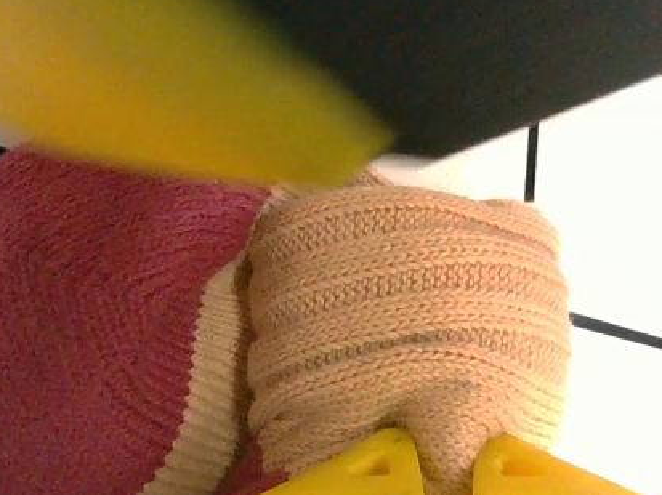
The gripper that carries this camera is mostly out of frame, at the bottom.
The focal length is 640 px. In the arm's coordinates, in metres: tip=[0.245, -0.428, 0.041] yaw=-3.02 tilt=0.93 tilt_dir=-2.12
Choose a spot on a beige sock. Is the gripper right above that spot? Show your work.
Beige sock: at (404, 317)
Going straight down, the gripper lands at: (307, 451)
Offset right in the image ≈ -0.008 m (measured parallel to the ground, though from here the point appears right of the landing spot)
Offset up in the image ≈ 0.022 m
Image right, in the arm's axes = (cos(yaw), sin(yaw)) = (cos(-3.02), sin(-3.02)) = (-0.993, -0.121)
Image up, in the arm's axes = (-sin(yaw), cos(yaw)) = (0.121, -0.993)
Move = offset right × image right + offset up × image up = -0.008 × (-0.993, -0.121) + 0.022 × (0.121, -0.993) = (0.011, -0.021) m
Goal = tip + move = (0.245, -0.428) + (0.011, -0.021) = (0.256, -0.449) m
Distance to move = √(0.011² + (-0.021)²) = 0.024 m
Lined up (within 0.02 m)? 0.024 ≥ 0.02, so no
